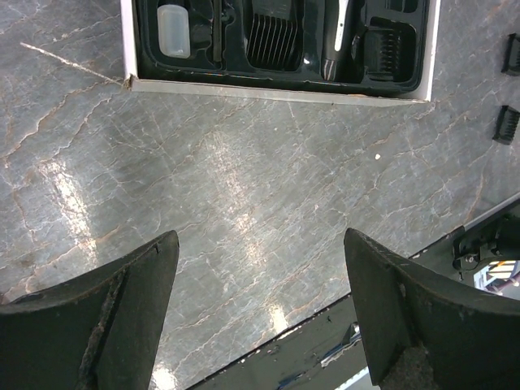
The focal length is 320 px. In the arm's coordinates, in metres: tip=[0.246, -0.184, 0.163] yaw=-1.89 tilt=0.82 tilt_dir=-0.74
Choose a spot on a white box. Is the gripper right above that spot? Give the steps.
White box: at (421, 95)
Going straight down, the gripper lands at: (194, 193)
Offset right in the picture ≈ 0.211 m
Offset up in the picture ≈ 0.091 m
Picture right, in the arm's axes = (cos(yaw), sin(yaw)) = (cos(-1.89), sin(-1.89)) = (-0.314, -0.949)
Picture up, in the arm's axes = (-sin(yaw), cos(yaw)) = (0.949, -0.314)
Move = offset right × picture right + offset up × picture up = 0.211 × (-0.314, -0.949) + 0.091 × (0.949, -0.314) = (0.020, -0.229) m
Goal = tip + move = (0.246, -0.184) + (0.020, -0.229) = (0.266, -0.413) m
Distance to move = √(0.020² + (-0.229)²) = 0.230 m
Lined up (within 0.02 m)? 0.230 ≥ 0.02, so no
